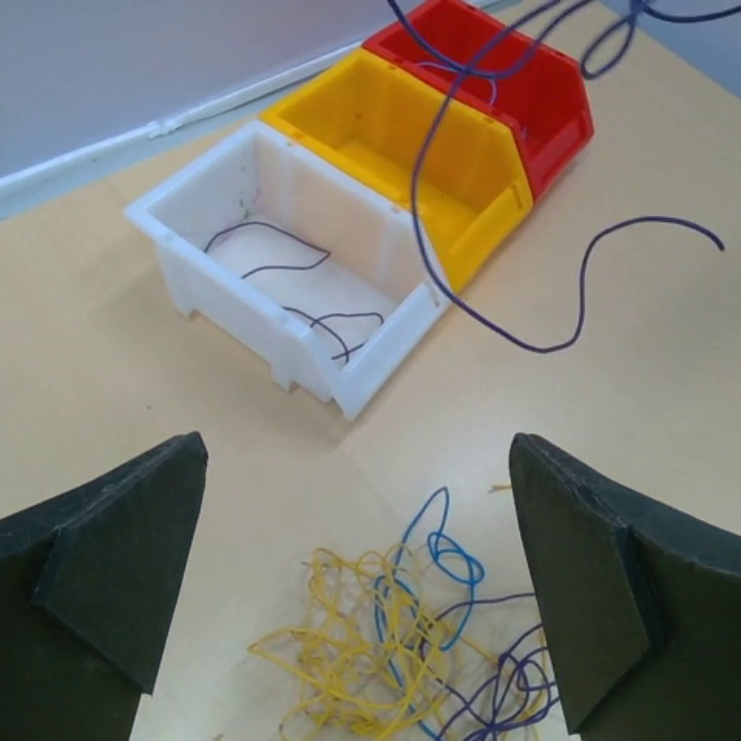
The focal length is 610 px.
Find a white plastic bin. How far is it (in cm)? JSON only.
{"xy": [257, 176], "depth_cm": 44.5}
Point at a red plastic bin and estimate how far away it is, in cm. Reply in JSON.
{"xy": [541, 101], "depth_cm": 53.5}
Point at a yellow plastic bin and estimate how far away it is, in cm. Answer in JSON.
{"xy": [363, 115], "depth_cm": 50.7}
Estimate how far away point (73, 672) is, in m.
0.088
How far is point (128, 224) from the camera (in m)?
0.457
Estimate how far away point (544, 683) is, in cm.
33.7
